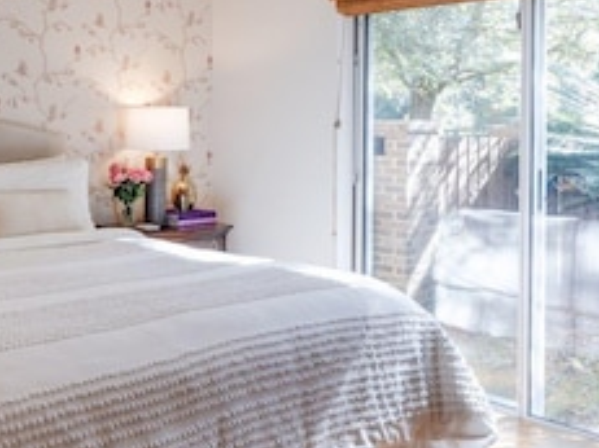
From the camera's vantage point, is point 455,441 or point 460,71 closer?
point 455,441

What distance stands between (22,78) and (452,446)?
2.59 m

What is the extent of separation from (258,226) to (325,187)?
557 mm

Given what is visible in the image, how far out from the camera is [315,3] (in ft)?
14.5

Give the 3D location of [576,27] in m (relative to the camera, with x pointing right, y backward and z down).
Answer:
(1.12, -3.73, -0.85)

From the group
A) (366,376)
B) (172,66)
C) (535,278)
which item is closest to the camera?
(366,376)

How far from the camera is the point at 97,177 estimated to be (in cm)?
441

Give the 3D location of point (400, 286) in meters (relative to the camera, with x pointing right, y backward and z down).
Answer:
(0.47, -4.42, 0.30)

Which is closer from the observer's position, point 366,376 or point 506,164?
point 366,376

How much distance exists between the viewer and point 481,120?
405cm

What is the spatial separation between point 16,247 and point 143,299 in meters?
1.01

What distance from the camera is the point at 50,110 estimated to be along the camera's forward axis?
4102mm

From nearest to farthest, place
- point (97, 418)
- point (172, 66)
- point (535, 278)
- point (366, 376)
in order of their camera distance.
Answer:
1. point (97, 418)
2. point (366, 376)
3. point (535, 278)
4. point (172, 66)

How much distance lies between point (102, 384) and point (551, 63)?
276cm

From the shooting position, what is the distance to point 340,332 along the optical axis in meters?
2.37

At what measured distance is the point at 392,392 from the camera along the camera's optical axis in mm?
2490

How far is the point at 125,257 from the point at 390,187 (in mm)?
1832

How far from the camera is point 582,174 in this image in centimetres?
382

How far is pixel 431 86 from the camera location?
13.7ft

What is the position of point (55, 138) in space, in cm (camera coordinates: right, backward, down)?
(-129, -411, -45)

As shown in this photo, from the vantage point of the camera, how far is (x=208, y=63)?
16.2 ft

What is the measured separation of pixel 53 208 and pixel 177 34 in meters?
1.70
